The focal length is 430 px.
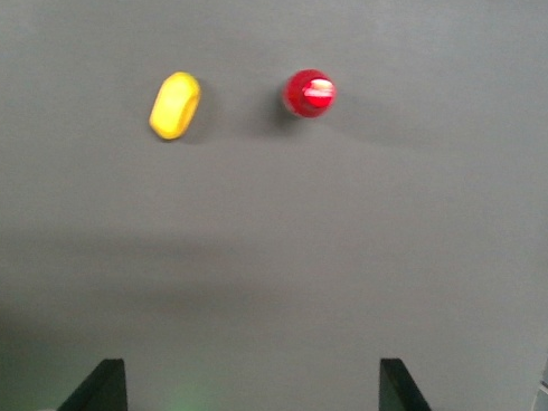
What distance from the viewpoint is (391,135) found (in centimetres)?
58.1

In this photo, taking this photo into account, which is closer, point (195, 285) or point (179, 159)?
point (179, 159)

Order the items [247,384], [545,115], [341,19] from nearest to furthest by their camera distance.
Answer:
[341,19]
[545,115]
[247,384]

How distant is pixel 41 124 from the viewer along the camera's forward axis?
553mm

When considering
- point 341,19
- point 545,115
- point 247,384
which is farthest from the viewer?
point 247,384

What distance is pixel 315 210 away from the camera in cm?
60.0

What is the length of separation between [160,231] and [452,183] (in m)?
0.412

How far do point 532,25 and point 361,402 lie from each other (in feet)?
1.956

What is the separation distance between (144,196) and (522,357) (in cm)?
63.6

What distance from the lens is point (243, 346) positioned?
25.33 inches

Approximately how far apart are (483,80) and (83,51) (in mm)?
514

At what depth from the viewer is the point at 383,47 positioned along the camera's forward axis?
55.3 centimetres

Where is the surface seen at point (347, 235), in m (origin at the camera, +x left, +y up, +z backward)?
(-0.104, -0.042, -0.611)

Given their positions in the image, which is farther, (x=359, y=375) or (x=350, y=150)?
(x=359, y=375)

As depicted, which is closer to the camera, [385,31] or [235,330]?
[385,31]

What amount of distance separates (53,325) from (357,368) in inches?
18.15

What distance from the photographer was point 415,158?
0.590 m

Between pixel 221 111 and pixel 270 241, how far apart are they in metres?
0.190

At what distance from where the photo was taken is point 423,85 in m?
0.567

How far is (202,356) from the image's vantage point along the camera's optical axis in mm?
644

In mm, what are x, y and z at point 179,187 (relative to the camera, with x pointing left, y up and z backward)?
(127, 24, -582)

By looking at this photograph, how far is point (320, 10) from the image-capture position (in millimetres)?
539

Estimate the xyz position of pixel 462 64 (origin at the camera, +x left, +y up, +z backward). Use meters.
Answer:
(-0.246, 0.184, -0.564)
